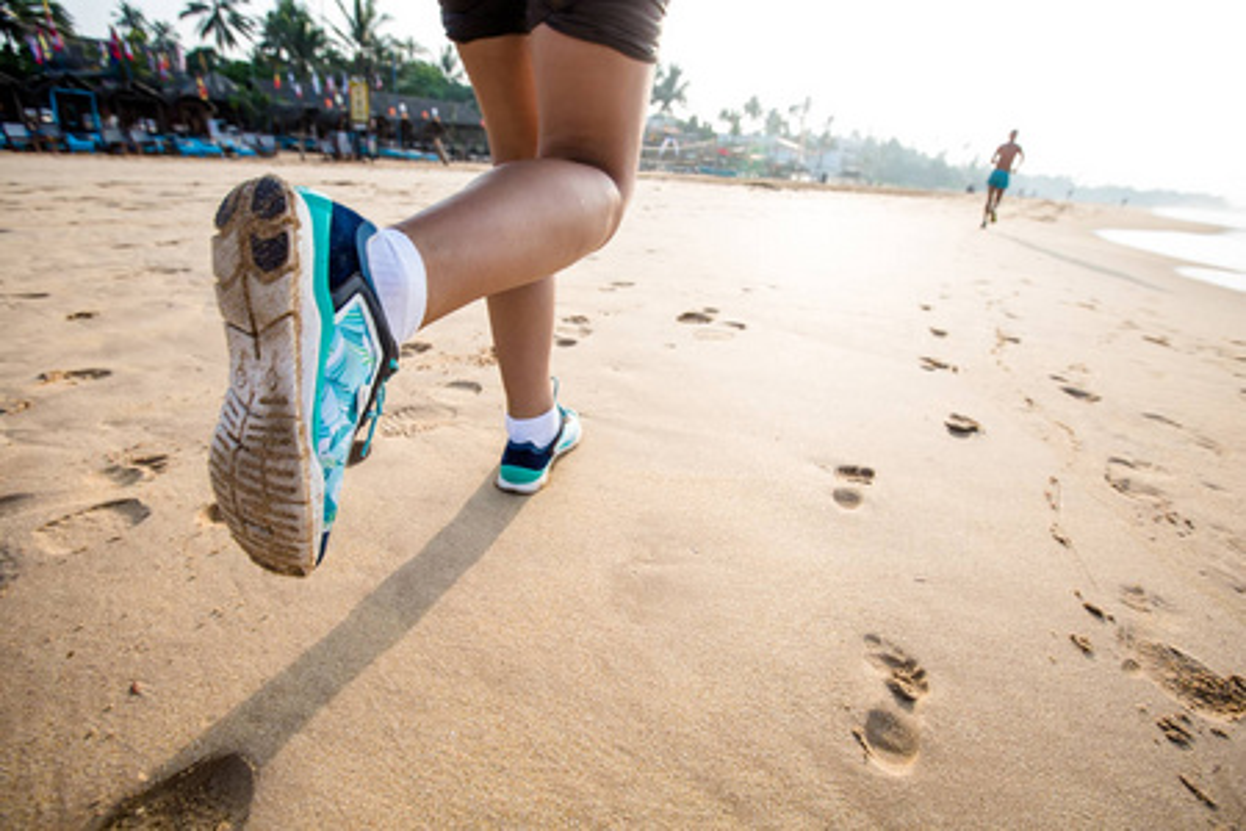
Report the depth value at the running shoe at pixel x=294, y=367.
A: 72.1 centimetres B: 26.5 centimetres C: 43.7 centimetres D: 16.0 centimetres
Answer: C
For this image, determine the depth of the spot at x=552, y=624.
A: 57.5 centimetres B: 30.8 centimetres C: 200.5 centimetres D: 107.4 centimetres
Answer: A
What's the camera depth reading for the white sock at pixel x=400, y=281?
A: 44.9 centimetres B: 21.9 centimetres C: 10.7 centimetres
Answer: A
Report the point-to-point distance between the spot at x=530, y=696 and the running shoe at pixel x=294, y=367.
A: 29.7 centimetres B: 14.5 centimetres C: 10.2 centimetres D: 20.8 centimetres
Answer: A
